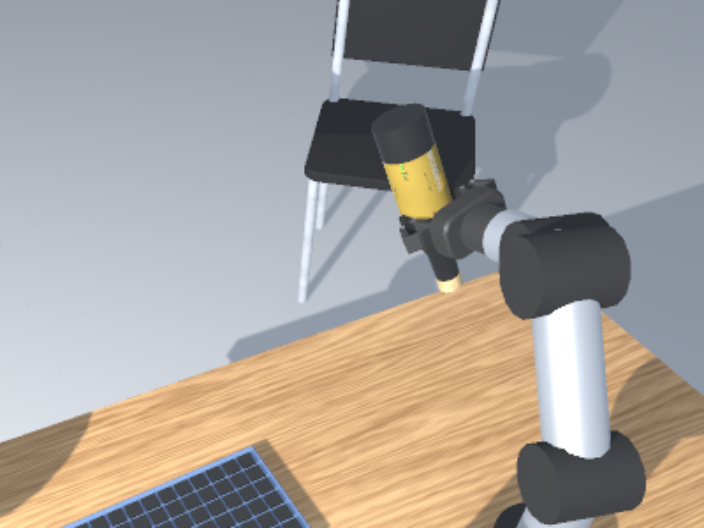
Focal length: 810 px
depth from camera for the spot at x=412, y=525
83.2 cm

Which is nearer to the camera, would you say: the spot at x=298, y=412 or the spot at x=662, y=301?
The spot at x=298, y=412

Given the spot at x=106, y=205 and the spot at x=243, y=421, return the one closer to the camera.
The spot at x=243, y=421

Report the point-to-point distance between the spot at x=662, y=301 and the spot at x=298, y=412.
197.4 cm

